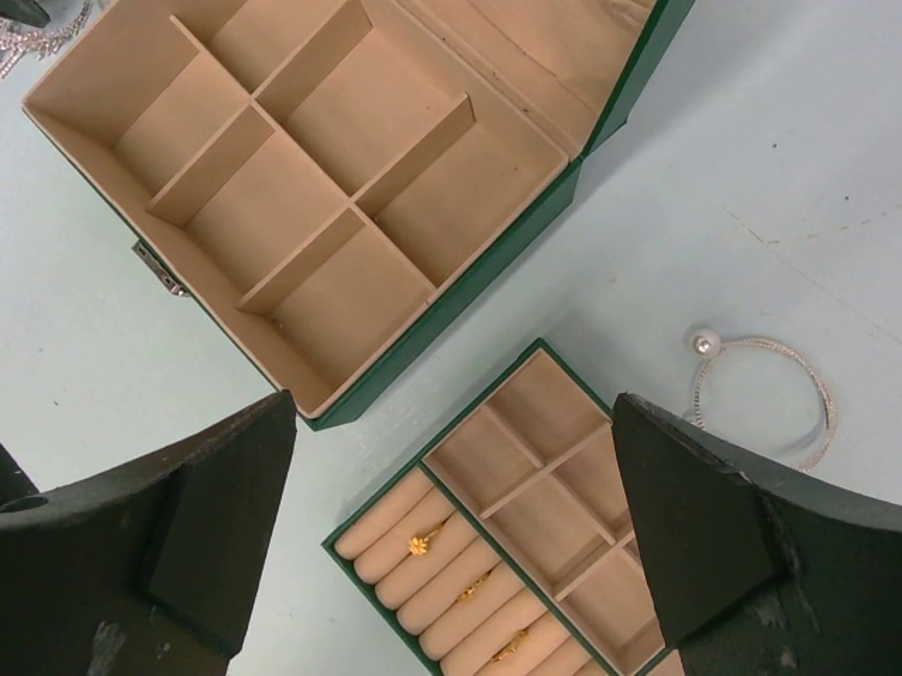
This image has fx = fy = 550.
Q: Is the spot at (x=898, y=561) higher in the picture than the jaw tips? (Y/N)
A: N
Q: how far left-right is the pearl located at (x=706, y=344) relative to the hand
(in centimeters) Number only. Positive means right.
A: 12.9
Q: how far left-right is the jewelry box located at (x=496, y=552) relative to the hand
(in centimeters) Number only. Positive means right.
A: 2.1
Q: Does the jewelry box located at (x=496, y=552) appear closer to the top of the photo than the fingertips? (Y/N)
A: N
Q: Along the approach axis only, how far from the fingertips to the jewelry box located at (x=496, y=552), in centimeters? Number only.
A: 1.1
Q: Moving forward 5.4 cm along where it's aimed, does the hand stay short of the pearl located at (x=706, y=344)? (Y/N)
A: Y
